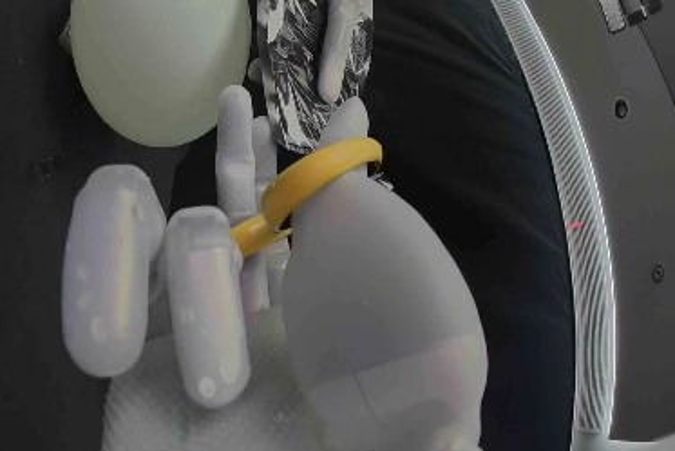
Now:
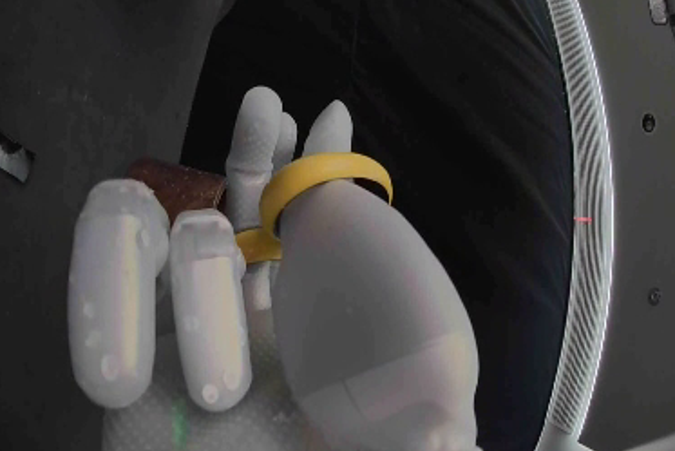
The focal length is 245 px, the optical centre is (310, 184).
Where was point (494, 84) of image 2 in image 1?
[463, 128]
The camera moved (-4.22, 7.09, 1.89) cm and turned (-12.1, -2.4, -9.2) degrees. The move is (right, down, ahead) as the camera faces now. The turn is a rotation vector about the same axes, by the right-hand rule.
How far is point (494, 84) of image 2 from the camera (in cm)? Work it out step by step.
Match in image 1: (463, 128)
Lens distortion: too large to triangulate
Estimated depth ~ 81.1 cm
